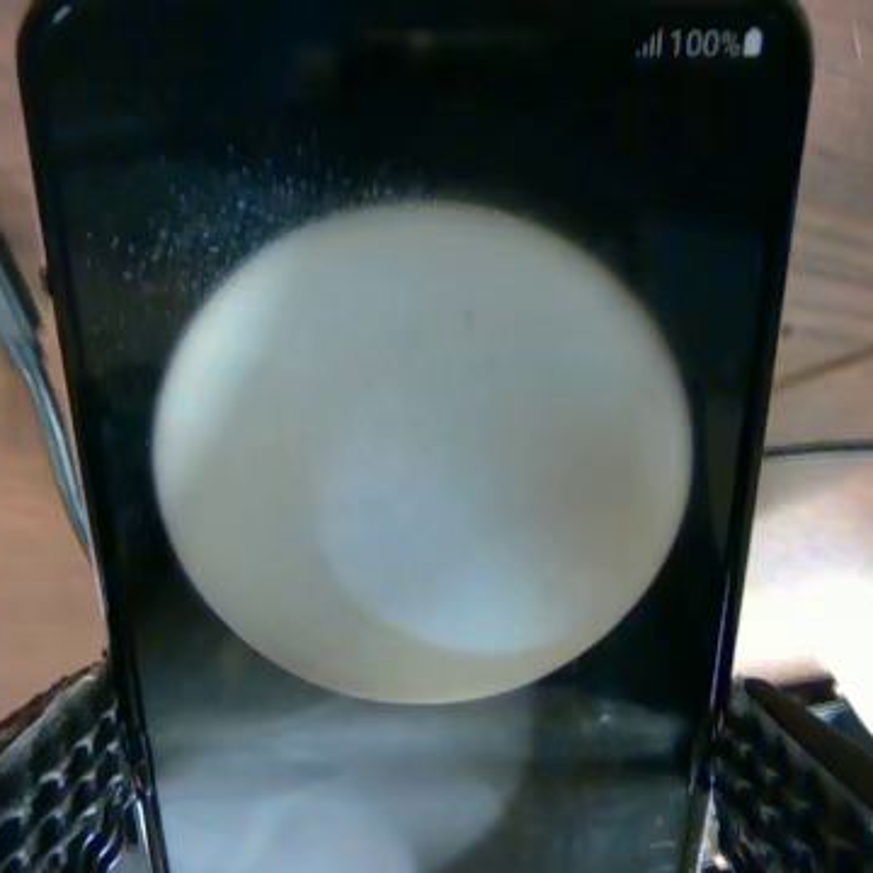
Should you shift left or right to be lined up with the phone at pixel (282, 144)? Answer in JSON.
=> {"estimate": "left"}
